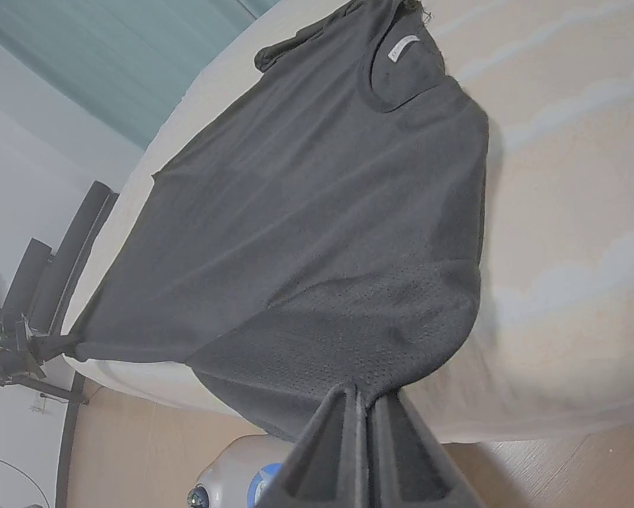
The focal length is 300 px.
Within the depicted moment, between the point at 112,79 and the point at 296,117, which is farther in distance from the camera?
the point at 112,79

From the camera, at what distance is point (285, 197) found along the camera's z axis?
0.732ft

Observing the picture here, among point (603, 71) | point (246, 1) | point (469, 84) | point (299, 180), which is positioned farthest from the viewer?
point (246, 1)

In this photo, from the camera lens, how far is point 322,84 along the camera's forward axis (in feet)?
0.915

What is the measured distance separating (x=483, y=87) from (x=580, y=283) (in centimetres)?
12.8

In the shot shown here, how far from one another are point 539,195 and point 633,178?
1.59 inches

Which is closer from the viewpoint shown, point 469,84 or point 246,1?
point 469,84

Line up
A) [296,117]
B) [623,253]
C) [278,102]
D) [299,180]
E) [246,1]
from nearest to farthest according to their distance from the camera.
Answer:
[623,253] < [299,180] < [296,117] < [278,102] < [246,1]

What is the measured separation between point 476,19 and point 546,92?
0.395 feet

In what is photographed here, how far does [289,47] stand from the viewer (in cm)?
41.2

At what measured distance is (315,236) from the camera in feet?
0.586

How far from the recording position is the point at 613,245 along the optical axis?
7.8cm

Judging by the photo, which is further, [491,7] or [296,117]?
[296,117]

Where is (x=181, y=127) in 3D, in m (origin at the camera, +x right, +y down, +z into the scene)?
(-0.381, -0.337, 0.772)

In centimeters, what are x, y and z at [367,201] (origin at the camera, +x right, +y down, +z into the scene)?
(2.7, -2.8, 16.1)

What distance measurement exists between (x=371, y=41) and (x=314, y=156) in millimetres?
155

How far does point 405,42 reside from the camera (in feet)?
0.704

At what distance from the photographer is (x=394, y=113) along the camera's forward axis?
18.3cm

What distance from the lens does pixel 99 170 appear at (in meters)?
2.144

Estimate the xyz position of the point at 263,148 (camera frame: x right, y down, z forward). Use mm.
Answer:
(-55, -105, 298)

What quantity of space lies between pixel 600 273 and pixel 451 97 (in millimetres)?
123

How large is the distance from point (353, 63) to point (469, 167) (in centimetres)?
20.7

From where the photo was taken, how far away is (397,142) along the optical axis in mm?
166
